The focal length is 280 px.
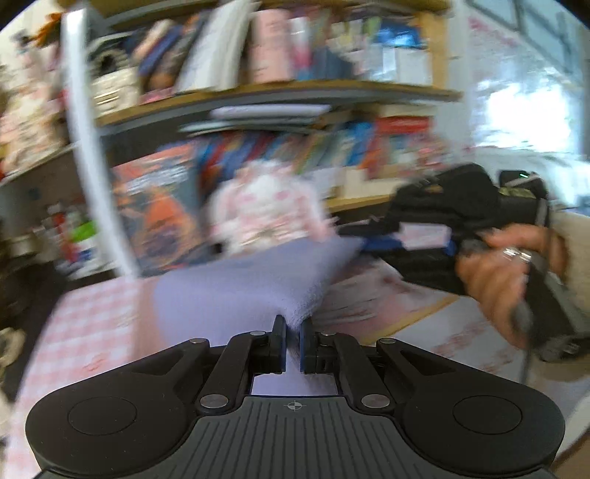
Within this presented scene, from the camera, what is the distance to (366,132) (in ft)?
2.063

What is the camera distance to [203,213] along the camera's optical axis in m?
0.484

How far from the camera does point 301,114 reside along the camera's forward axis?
0.484 meters

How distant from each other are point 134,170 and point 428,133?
2.420 feet

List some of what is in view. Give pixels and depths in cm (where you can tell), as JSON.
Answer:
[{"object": "pink-and-white patterned garment", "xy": [266, 209], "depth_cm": 48.0}, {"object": "white curved pole", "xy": [92, 154], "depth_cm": 37.7}, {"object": "wooden bookshelf", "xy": [280, 91], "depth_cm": 48.1}, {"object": "pink checked table cover", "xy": [85, 332], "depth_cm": 35.7}, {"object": "lavender cloth", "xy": [243, 291]}]

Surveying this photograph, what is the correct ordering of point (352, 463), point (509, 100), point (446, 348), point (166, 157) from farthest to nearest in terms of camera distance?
point (509, 100) > point (166, 157) > point (446, 348) > point (352, 463)

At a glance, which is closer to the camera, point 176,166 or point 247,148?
point 176,166

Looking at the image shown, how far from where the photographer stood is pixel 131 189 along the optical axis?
0.441 m

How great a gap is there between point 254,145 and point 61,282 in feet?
1.802

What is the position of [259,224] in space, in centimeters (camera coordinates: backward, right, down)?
(-49.3, -6.6, -5.4)

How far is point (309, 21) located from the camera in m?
0.432

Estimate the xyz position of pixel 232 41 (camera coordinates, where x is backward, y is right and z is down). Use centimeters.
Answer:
(-36.5, -11.0, -37.0)

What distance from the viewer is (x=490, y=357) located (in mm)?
263

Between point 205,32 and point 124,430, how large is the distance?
609mm

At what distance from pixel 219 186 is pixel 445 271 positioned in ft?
1.583

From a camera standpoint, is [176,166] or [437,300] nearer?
[437,300]

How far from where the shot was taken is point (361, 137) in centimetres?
63.1

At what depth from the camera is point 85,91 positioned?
32.0 centimetres
